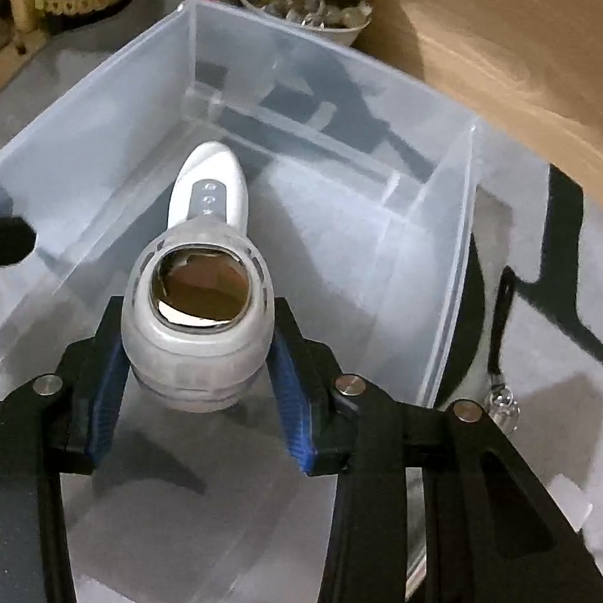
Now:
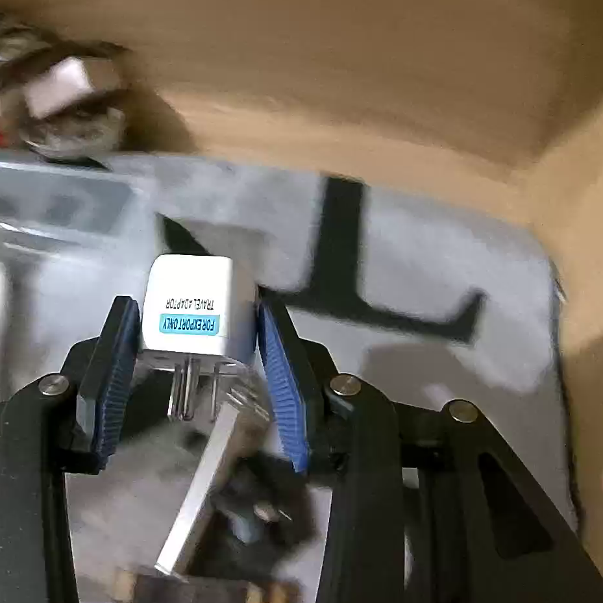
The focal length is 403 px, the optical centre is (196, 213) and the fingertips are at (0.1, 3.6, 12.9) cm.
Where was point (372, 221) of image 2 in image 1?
[585, 232]
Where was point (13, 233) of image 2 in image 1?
[232, 115]
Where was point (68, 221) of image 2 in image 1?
[307, 119]
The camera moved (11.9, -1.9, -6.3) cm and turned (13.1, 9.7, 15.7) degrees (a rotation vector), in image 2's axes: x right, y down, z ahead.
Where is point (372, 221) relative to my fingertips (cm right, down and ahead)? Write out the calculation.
Match in image 1: (585, 232)
Lens distortion: too large to triangulate
Depth by eye ≈ 30.9 cm
Right of the camera ≈ 14.5 cm
Down from the camera ≈ 0.7 cm
Offset = (right, down, depth) - fingertips = (14.5, 0.7, 30.9) - (0.1, 3.6, 12.9) = (14.4, -2.9, 18.0) cm
Between the fingers? no
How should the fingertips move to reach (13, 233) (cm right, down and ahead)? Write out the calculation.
Match in image 1: (232, 115)
Lens distortion: too large to triangulate
Depth by eye ≈ 30.6 cm
Right of the camera ≈ -14.9 cm
Down from the camera ≈ 1.7 cm
Offset = (right, down, depth) - fingertips = (-14.9, 1.7, 30.6) - (0.1, 3.6, 12.9) = (-15.0, -1.9, 17.7) cm
Between the fingers? no
